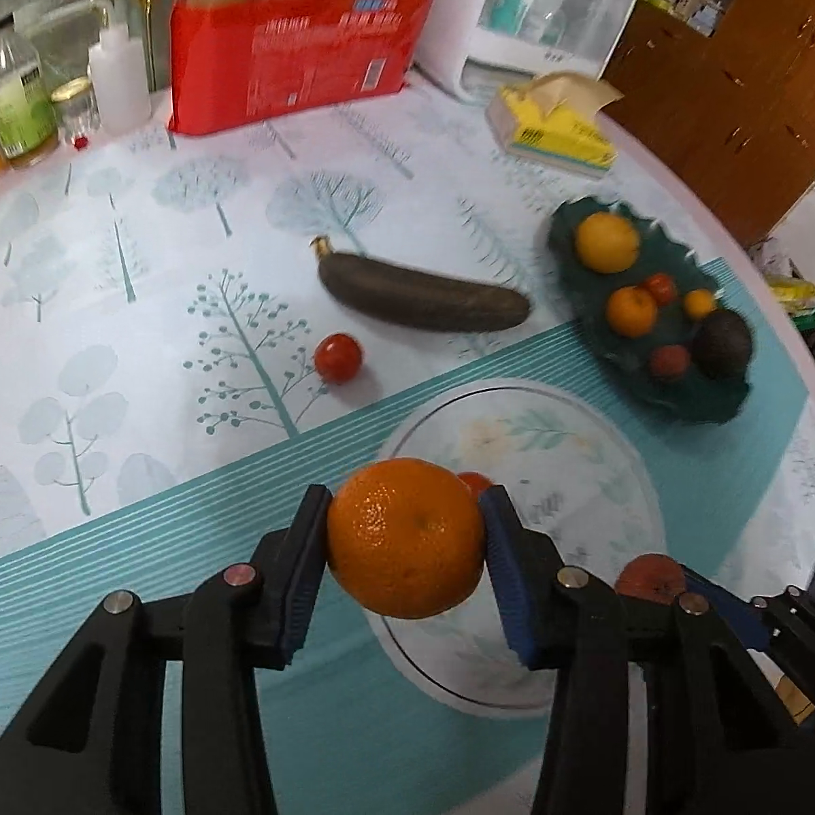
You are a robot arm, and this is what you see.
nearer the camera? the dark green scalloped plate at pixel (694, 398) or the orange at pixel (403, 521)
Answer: The orange
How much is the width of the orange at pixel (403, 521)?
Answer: Roughly 40 mm
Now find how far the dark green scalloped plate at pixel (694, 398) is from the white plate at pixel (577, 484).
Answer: Roughly 143 mm
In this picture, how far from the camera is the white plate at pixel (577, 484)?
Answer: Roughly 233 mm
